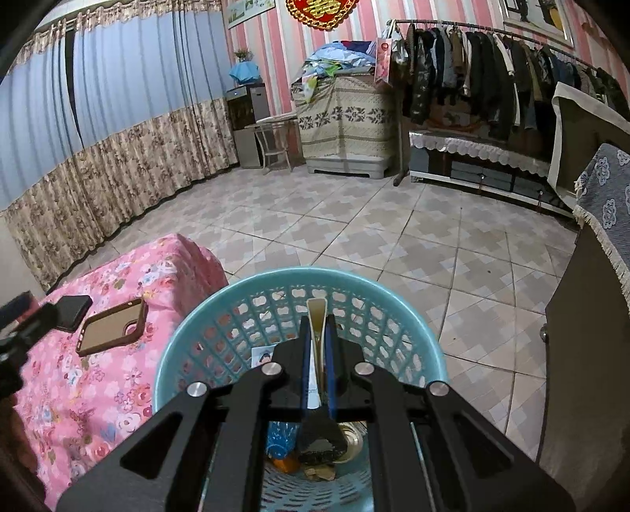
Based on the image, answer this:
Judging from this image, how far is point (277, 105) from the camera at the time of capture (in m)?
2.387

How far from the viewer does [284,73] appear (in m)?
2.081

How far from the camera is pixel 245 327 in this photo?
0.920 ft

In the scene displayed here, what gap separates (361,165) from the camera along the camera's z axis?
1877 millimetres

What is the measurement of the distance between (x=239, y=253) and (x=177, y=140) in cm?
193.6

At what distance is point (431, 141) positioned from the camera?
1499 millimetres

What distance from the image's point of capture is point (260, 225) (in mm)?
1472

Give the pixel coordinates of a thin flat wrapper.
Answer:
(317,315)

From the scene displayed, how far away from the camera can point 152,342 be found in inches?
9.12

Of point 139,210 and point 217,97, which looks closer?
point 139,210

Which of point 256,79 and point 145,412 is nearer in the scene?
point 145,412

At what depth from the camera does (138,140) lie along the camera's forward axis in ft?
5.800

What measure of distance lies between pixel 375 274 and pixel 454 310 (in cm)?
36.2

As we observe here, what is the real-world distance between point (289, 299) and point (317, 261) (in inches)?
32.63

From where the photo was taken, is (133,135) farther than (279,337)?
Yes

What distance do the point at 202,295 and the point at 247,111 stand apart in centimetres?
262.2

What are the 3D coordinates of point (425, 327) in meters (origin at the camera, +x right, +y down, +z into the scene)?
(0.093, 0.058, 0.186)

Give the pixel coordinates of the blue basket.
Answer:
(393, 291)

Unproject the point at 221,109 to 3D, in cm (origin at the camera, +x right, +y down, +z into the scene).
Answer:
(-115.0, -181.5, 239.6)
